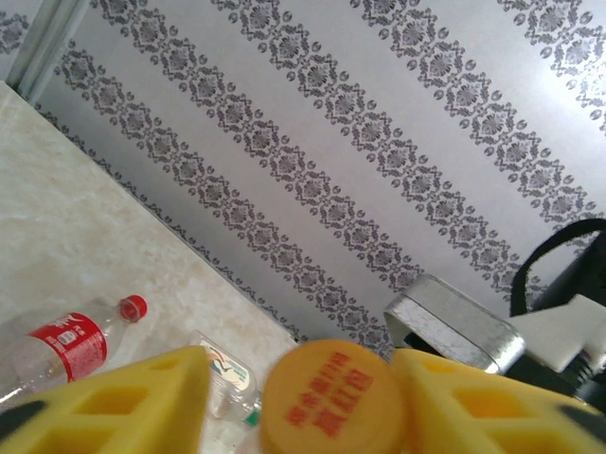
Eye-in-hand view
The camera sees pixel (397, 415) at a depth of 7.3 cm.
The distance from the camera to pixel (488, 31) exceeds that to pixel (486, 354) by 39.2 cm.
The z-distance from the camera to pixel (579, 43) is 49.8 cm.
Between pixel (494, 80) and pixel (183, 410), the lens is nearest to pixel (183, 410).
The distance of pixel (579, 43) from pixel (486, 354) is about 57.9 cm.
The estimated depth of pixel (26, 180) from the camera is 48.6 cm.
